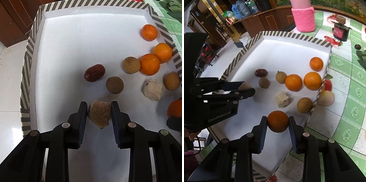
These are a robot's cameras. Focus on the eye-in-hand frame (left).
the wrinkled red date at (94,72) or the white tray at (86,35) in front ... the wrinkled red date
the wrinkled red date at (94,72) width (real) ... 2 centimeters
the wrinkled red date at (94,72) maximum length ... 3 centimeters
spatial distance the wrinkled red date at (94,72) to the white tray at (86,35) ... 8 centimeters
